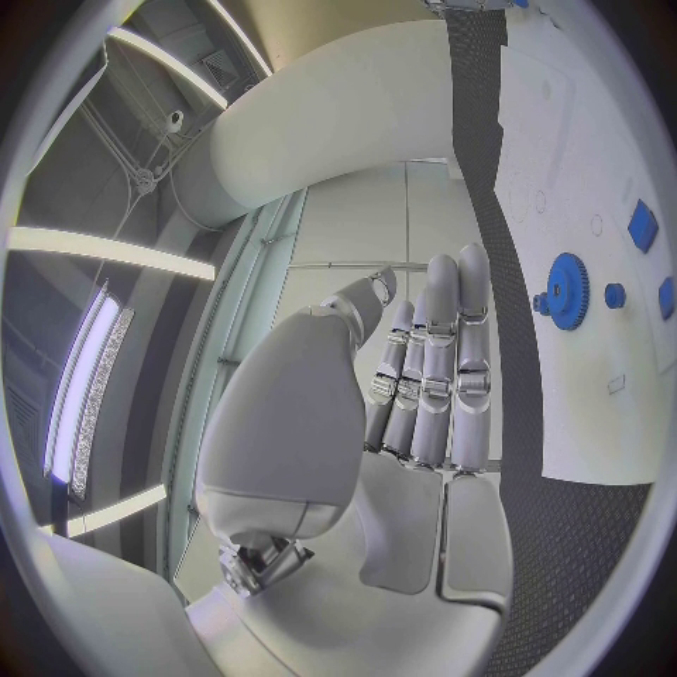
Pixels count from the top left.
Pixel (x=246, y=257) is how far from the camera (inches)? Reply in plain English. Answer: The distance from the camera to pixel (x=246, y=257) is 78.8 in.
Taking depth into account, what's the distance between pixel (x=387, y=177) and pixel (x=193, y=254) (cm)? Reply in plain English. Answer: The 3D distance between pixel (x=387, y=177) and pixel (x=193, y=254) comes to 201.5 cm.
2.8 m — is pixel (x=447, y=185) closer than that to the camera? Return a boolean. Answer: True
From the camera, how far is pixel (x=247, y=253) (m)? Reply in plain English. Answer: From where the picture was taken, pixel (x=247, y=253) is about 2.015 m away.
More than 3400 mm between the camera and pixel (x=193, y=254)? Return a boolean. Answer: False
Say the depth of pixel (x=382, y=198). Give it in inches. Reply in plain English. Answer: Measured from the camera, pixel (x=382, y=198) is 56.0 in away.
